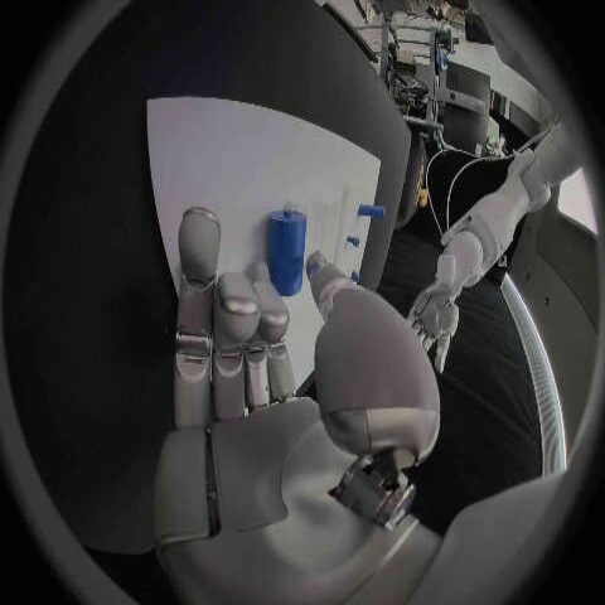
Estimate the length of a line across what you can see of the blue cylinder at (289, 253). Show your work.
Actual size ≈ 3.3 cm
Edges: (266, 253), (304, 253)
Size in the image = 304 - 266 = 38 px
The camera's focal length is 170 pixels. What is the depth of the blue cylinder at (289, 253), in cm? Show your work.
Distance from the camera = focal length × actual size / size in the image = 170 × 3.3 / 38 = 14.8 cm
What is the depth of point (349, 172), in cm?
21.6
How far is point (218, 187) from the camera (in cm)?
10.1
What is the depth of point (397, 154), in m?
0.374
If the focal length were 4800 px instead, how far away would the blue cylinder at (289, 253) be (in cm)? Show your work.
Distance from the camera = focal length × actual size / size in the image = 4800 × 3.3 / 38 = 416.8 cm
